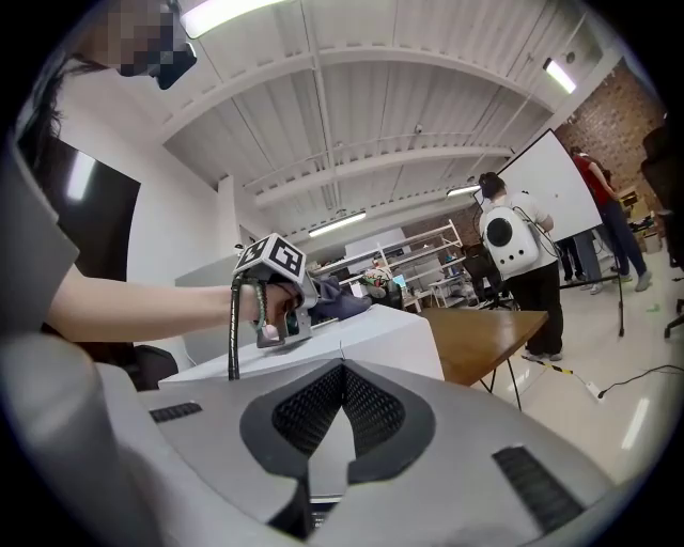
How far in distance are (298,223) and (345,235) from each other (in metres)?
1.210

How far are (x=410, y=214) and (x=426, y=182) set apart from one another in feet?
3.159

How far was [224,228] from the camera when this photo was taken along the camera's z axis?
1.439 metres

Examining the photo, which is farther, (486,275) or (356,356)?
(486,275)

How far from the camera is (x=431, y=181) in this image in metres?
3.231

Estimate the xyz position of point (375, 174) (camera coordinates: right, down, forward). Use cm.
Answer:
(57.4, -181.9, 262.5)

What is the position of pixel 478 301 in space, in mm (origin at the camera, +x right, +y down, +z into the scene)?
(2713, 544, 2695)

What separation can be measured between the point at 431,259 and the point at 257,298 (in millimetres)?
5208

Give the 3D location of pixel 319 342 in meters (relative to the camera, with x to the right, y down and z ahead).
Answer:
(-0.034, 0.091, 0.207)

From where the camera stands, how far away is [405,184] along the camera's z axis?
3156 mm

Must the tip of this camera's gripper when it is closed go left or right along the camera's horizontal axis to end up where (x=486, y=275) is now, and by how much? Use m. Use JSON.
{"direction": "right", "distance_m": 2.081}

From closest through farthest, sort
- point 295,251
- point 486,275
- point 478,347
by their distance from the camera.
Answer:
point 295,251 < point 478,347 < point 486,275

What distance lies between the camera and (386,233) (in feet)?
14.468

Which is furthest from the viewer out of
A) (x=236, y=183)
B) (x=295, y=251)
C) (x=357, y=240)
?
(x=357, y=240)

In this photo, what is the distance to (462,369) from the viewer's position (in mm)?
394

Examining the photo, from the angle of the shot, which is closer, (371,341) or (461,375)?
(371,341)

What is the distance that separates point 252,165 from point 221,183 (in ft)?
1.451

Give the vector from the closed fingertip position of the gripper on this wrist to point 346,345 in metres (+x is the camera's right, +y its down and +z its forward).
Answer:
(0.010, 0.018, 0.047)

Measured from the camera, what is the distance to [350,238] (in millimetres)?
4009

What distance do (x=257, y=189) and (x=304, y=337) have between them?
253.9 centimetres

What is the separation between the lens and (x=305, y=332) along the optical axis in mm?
233

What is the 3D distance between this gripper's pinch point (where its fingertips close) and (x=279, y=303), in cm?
15.0

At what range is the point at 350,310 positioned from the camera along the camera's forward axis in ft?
1.115

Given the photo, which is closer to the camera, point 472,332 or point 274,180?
point 472,332

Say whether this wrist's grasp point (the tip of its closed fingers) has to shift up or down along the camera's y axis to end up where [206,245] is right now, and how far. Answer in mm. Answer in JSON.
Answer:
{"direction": "up", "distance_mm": 326}

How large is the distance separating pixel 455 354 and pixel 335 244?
12.230ft

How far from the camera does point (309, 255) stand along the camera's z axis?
414.8 cm
